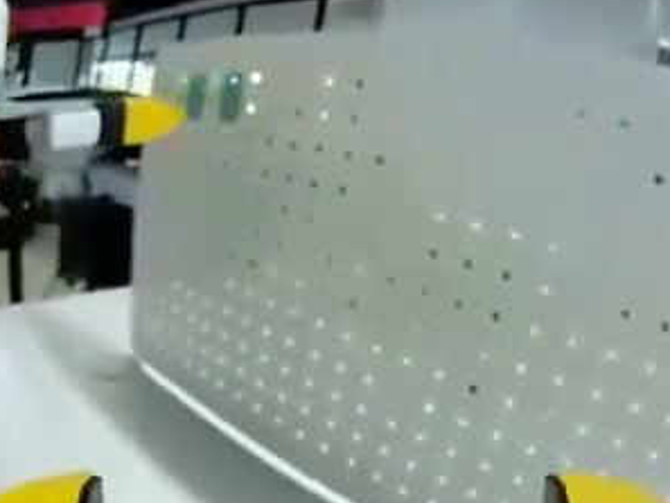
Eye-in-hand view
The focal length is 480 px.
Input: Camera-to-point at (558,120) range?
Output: 24.8cm.
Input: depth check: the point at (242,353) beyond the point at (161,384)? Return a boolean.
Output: False
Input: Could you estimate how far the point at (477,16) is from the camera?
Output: 252.0cm.
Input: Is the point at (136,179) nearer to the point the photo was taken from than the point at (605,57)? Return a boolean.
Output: False
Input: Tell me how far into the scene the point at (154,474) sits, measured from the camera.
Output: 35.8cm.
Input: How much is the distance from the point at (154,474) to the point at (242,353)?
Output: 13.7cm.
